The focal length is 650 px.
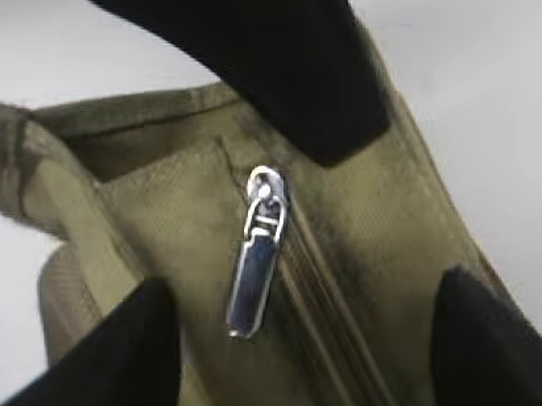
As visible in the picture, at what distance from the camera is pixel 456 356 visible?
0.104 meters

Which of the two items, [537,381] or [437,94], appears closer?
[537,381]

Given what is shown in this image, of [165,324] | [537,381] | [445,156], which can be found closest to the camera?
[537,381]

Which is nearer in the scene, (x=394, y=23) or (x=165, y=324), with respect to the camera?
(x=165, y=324)

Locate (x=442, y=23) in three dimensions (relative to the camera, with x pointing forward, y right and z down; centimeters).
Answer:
(38.8, 10.4, -11.0)

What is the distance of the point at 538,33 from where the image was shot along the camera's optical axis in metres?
0.384

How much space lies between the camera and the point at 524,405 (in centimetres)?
7.7

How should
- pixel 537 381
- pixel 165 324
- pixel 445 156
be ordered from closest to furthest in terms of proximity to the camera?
pixel 537 381
pixel 165 324
pixel 445 156

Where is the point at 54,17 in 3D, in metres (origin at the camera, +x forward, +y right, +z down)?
(0.405, -0.131, -0.113)

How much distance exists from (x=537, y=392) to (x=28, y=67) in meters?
0.378

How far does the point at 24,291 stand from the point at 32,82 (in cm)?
12.4

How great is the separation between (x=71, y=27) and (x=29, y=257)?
0.143 meters

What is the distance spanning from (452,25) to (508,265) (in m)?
0.149

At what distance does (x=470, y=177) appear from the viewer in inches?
14.52

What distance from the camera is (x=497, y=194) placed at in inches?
14.44

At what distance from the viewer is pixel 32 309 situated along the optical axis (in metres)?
0.355

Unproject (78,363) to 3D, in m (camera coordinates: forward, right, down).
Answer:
(0.090, -0.026, 0.022)

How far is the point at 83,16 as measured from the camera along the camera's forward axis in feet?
1.328

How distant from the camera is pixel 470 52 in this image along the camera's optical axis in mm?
390

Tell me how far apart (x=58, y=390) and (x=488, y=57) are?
0.362 m

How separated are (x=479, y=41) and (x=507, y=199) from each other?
0.100 meters

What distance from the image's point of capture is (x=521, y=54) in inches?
15.19
